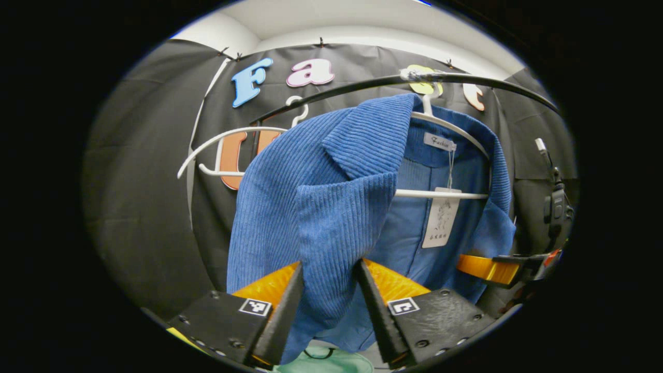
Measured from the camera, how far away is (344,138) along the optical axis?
11.9 cm

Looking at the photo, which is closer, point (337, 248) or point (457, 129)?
point (337, 248)

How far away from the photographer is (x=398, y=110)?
0.115m

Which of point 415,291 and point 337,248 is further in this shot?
point 337,248

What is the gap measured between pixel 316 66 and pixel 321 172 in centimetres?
77.8

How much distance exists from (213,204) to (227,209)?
89 mm

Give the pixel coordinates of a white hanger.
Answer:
[440,194]

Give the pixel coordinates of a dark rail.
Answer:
[466, 79]

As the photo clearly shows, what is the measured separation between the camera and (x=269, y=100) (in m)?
0.590

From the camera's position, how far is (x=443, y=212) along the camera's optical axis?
161mm

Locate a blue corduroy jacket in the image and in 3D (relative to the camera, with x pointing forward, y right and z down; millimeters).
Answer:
(331, 207), at (114, 1, 14)

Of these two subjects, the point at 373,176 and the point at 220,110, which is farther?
the point at 220,110

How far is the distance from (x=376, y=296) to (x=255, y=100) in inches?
32.63

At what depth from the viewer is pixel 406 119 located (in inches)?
4.40

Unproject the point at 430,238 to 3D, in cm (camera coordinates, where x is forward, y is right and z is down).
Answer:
(16.8, 12.2, 6.8)

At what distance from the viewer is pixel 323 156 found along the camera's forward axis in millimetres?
122

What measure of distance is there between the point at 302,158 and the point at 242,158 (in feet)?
1.981

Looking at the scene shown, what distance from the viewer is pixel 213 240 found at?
0.631m

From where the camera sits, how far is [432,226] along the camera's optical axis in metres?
0.164

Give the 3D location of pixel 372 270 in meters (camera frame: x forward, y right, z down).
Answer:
(0.107, 0.031, 0.068)
